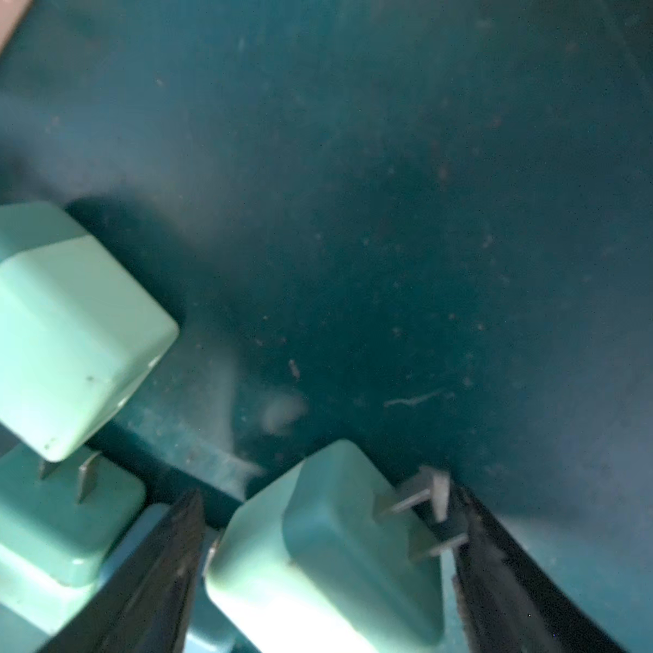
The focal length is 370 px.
(1) How far away is the green plug near (303, 572) from the hand's fingertips? Answer in centimeters.
Solution: 2 centimeters
(2) Does the end effector need a leftward or rightward shift to align with the prongs near (415, 501)?
[a] left [b] right
Solution: [b] right
(3) Estimate the distance from the camera to the prongs near (415, 501).
[a] 18 centimeters [b] 8 centimeters [c] 12 centimeters
Solution: [b] 8 centimeters
